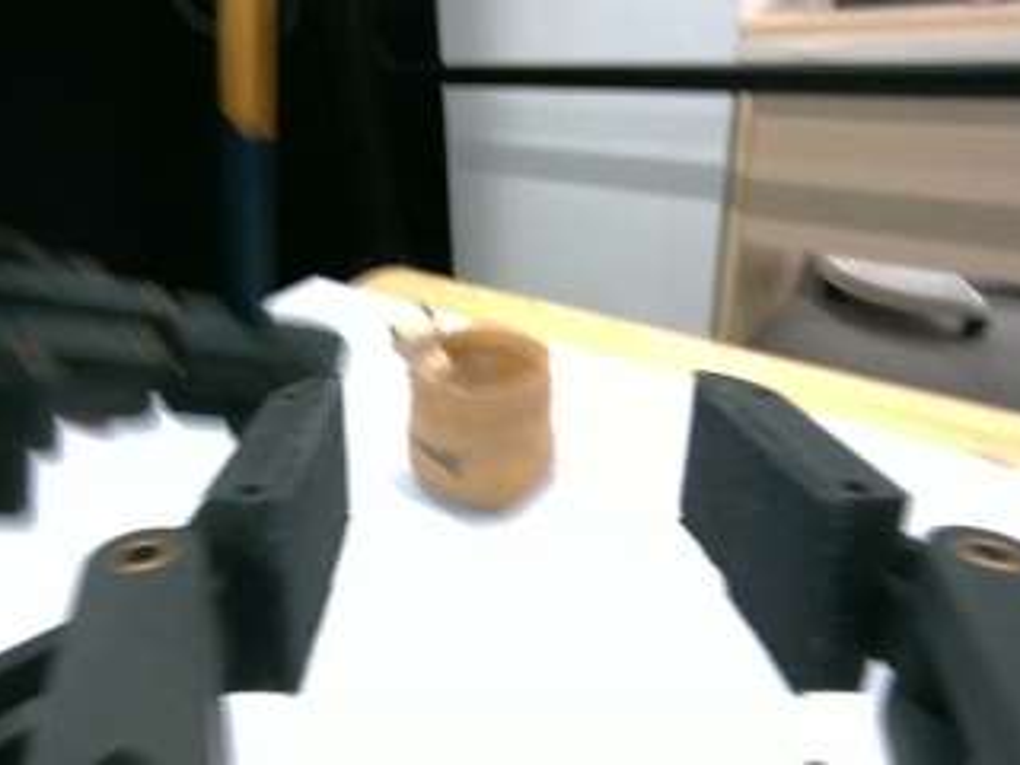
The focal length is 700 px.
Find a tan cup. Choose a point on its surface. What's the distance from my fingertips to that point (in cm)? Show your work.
Where the fingertips would meet: pixel (512, 422), depth ≈ 11.2 cm
Tan cup: pixel (479, 438), depth ≈ 33.9 cm
Ahead = object depth − fingertip depth = 33.9 − 11.2 = 22.7 cm
Right of the fingertips ≈ 0.2 cm
Down from the fingertips ≈ 2.1 cm
Straight-line distance = √(ahead² + right² + down²) = √(22.7² + 0.2² + 2.1²) = 22.8 cm
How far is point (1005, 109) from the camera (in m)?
1.09
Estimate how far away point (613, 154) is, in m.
1.49
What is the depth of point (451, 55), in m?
1.57
